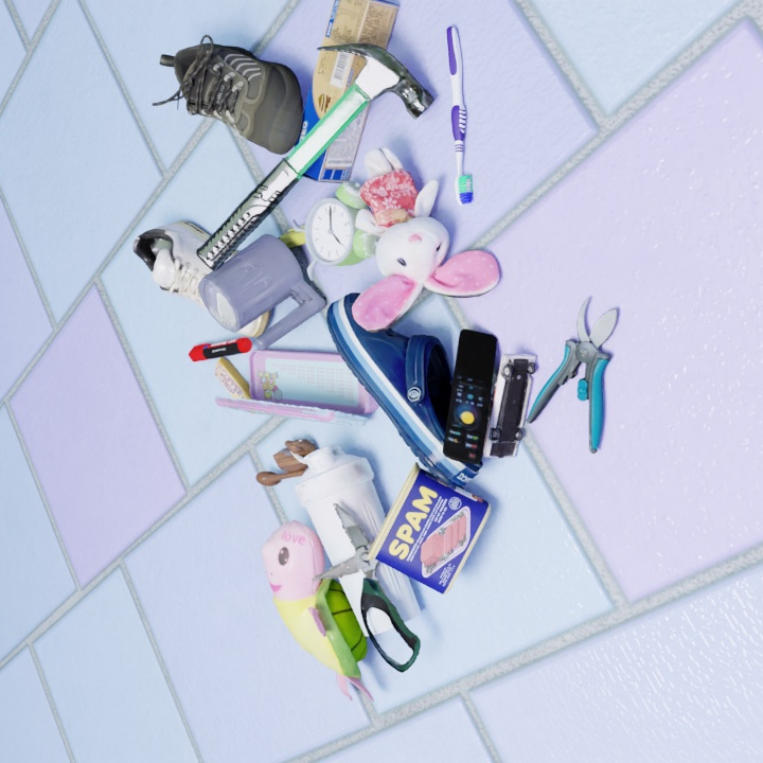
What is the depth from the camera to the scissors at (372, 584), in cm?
108.7
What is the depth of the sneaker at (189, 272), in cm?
129.7
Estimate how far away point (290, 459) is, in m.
1.23
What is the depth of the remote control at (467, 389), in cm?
99.6
